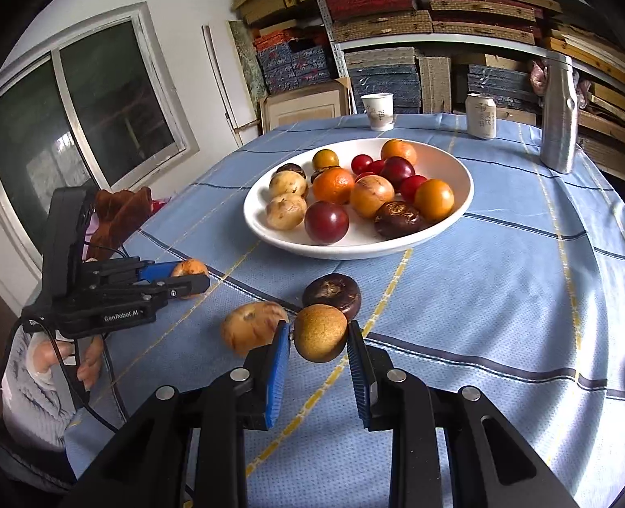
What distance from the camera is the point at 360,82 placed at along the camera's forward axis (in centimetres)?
116.3

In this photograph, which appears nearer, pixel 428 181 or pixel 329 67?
pixel 428 181

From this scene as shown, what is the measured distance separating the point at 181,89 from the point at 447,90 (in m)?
1.465

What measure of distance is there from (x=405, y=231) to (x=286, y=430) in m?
0.173

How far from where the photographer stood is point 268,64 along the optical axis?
4.468ft

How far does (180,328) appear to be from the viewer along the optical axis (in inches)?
8.25

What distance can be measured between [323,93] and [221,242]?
130.9cm

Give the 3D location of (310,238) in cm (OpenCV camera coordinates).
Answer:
(-0.2, -1.4, 24.1)

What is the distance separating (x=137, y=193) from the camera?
65.4cm

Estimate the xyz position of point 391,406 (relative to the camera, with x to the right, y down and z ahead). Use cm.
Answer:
(2.5, 4.8, 6.5)

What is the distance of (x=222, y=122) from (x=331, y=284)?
5.198ft

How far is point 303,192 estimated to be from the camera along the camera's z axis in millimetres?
278

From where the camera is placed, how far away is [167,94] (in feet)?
3.505

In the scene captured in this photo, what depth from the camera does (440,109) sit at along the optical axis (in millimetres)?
1060

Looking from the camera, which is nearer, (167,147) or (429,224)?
(429,224)

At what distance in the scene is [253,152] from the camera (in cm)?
58.1

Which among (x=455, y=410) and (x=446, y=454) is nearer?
(x=455, y=410)
